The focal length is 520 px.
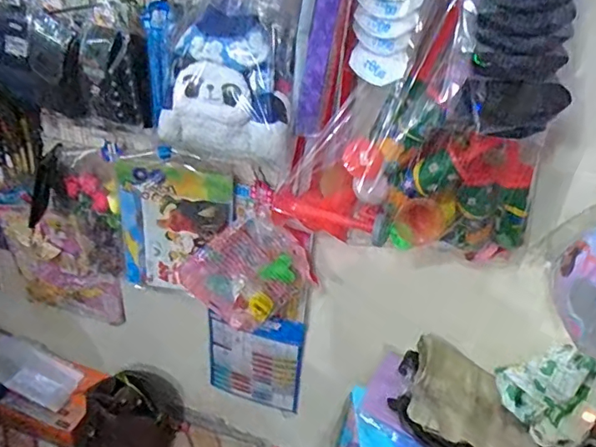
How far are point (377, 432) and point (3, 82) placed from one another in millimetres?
966

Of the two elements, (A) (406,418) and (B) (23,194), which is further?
(B) (23,194)

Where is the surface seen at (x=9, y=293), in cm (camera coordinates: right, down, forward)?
(-81.8, 19.8, 147.1)

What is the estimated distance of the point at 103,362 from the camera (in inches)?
65.45

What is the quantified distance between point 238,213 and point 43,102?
42.5 cm

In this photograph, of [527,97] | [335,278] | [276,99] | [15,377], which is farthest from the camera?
[15,377]

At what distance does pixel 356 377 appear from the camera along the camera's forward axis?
4.043ft

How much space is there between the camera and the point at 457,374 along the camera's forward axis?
1.061 m

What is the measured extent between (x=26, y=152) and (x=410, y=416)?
3.087 ft

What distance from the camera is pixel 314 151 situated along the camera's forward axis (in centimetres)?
83.7

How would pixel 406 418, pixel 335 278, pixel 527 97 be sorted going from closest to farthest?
pixel 527 97 → pixel 406 418 → pixel 335 278

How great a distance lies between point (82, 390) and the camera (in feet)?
5.003

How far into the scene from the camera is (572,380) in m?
0.908

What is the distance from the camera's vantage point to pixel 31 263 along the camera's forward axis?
52.18 inches

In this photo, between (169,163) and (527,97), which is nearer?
(527,97)

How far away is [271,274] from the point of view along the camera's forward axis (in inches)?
41.71

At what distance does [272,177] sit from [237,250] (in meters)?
0.186

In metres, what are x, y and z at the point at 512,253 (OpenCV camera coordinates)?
(0.360, 0.051, 0.867)

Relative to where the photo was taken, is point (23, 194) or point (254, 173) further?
point (23, 194)

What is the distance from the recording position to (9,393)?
1487 millimetres

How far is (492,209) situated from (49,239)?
3.380ft

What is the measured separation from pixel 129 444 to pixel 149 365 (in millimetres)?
313

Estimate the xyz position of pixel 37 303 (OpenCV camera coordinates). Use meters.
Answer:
(-0.737, 0.227, 1.465)
